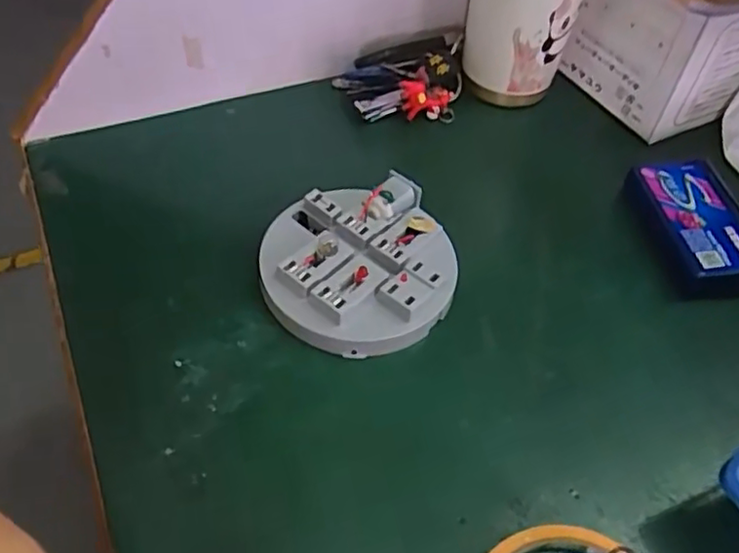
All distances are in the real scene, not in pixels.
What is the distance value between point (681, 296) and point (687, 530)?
13.3cm

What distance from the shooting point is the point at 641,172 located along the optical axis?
0.394m

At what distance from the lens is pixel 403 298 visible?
1.040 feet

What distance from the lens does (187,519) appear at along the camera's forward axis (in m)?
0.271

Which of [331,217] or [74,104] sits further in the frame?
[74,104]

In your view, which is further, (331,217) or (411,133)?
(411,133)

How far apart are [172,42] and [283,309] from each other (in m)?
0.197

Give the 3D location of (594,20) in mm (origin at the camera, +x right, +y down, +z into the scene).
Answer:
(161, -183, 457)

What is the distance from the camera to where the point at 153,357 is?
1.022 ft

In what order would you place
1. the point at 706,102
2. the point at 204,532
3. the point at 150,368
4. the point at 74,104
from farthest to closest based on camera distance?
the point at 706,102 → the point at 74,104 → the point at 150,368 → the point at 204,532

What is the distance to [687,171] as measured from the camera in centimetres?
39.4

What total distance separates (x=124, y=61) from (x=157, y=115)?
0.143ft

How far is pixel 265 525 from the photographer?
27.3 centimetres

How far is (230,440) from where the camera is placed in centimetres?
28.7

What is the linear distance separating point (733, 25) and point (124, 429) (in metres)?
0.412

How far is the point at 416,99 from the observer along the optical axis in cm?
42.9

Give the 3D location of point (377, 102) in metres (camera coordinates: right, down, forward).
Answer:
(0.006, -0.118, 0.434)

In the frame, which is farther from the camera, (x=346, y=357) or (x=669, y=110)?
(x=669, y=110)

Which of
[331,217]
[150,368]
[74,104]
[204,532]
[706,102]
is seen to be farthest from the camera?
[706,102]

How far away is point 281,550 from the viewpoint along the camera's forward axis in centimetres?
27.0

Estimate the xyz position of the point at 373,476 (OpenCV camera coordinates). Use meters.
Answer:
(0.002, 0.088, 0.282)

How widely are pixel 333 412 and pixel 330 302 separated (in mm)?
54

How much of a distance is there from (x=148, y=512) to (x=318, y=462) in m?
0.074
